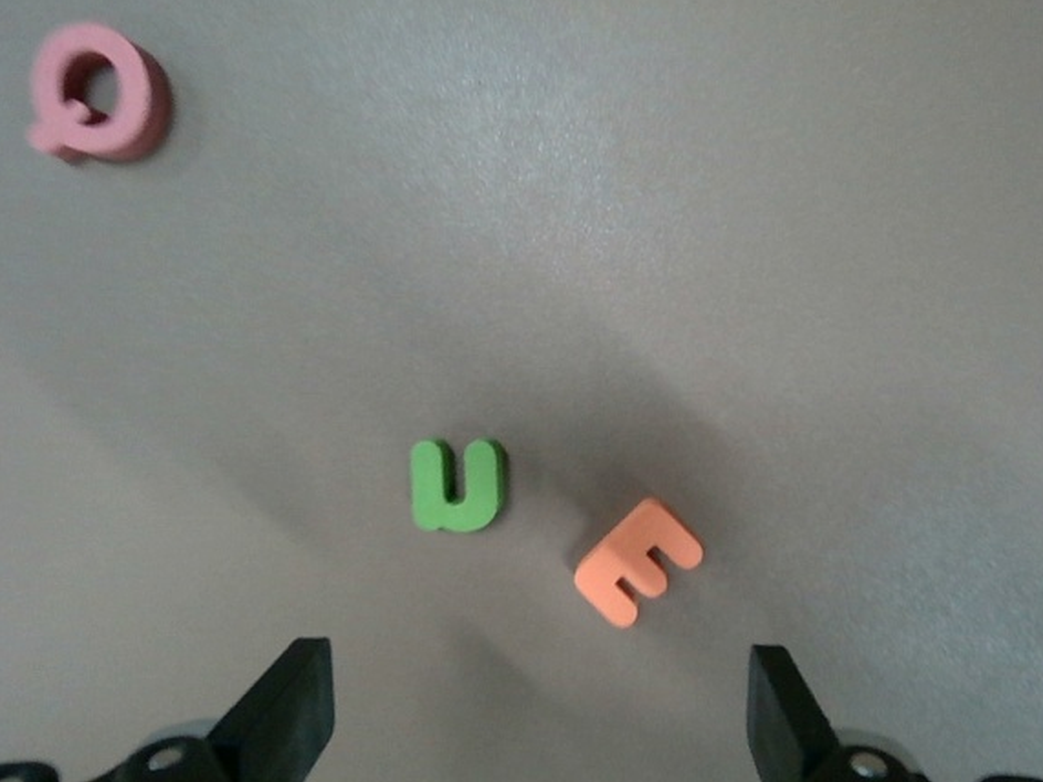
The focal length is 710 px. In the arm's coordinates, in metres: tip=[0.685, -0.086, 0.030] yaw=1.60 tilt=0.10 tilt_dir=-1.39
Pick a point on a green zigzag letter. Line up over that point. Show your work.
Green zigzag letter: pixel (437, 507)
Where the gripper would land: (560, 621)
Gap right in the image ≈ -0.031 m
Gap up in the image ≈ 0.035 m
Image right, in the arm's axes = (cos(yaw), sin(yaw)) = (cos(1.60), sin(1.60)) = (-0.029, 1.000)
Image up, in the arm's axes = (-sin(yaw), cos(yaw)) = (-1.000, -0.029)
Move = gap right · image right + gap up · image up = -0.031 · (-0.029, 1.000) + 0.035 · (-1.000, -0.029) = (-0.034, -0.032) m
Goal = tip + move = (0.685, -0.086) + (-0.034, -0.032) = (0.651, -0.118) m
Distance to move = √((-0.034)² + (-0.032)²) = 0.047 m
Lined up already (within 0.02 m)? 0.047 ≥ 0.02, so no
